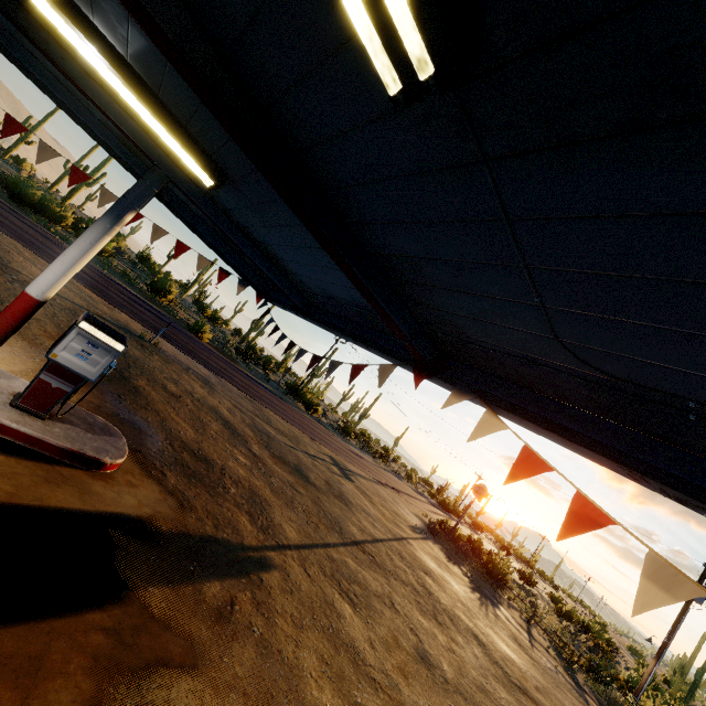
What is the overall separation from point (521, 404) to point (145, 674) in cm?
439

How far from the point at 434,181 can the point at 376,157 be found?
400 mm

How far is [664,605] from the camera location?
196cm

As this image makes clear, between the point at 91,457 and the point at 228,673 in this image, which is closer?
the point at 228,673

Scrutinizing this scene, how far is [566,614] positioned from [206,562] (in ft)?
140

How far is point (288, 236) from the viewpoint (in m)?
4.45

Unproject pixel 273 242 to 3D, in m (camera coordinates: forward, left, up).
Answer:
(5.17, 1.17, 1.62)

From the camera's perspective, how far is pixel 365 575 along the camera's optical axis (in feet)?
30.2

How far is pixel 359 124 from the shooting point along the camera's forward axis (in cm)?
193

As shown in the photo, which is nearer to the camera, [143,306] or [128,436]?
[128,436]

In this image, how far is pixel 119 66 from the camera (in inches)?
133

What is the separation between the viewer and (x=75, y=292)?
12164 mm

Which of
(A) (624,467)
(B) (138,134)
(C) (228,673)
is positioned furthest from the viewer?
(B) (138,134)

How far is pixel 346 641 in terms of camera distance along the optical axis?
243 inches

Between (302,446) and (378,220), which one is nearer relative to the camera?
(378,220)

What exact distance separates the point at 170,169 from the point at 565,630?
1517 inches

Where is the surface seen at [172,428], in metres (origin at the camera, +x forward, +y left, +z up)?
(8.63, 4.41, -1.85)

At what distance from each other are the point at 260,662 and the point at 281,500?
5396 mm

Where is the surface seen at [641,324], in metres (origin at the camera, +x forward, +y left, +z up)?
(1.75, -1.43, 0.14)

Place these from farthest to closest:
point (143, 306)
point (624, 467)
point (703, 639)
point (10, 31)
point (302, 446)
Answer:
point (703, 639)
point (143, 306)
point (302, 446)
point (10, 31)
point (624, 467)

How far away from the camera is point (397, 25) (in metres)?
1.12

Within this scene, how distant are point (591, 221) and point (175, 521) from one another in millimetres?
6651

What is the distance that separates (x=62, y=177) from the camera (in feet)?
176
